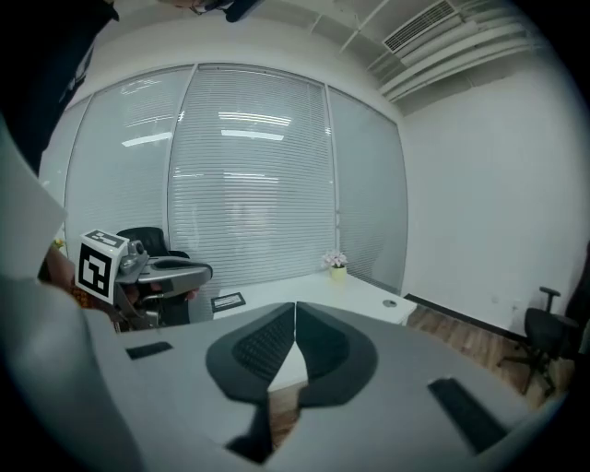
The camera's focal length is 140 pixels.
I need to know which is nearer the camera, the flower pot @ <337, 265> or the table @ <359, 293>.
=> The table
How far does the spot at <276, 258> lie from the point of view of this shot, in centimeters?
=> 83.3 centimeters
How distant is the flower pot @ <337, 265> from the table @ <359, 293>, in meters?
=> 0.209 meters
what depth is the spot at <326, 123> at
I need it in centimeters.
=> 89.2 centimeters
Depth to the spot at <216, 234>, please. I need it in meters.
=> 0.707 meters
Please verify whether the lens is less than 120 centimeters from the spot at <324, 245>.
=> Yep
